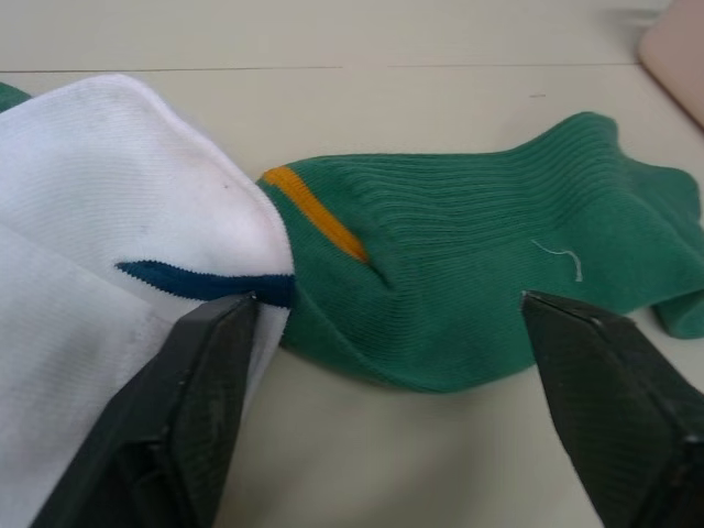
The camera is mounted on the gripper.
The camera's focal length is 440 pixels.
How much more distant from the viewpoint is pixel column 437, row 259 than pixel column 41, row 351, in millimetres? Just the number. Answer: 50
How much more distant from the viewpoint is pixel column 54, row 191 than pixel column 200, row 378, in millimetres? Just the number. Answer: 30
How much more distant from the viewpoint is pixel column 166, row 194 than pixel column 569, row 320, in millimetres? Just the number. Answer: 24
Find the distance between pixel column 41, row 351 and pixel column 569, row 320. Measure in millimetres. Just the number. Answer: 97
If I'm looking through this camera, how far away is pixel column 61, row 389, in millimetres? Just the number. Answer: 79
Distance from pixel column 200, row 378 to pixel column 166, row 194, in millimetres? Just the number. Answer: 55
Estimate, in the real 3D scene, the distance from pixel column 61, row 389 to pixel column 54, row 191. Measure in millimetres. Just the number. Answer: 44
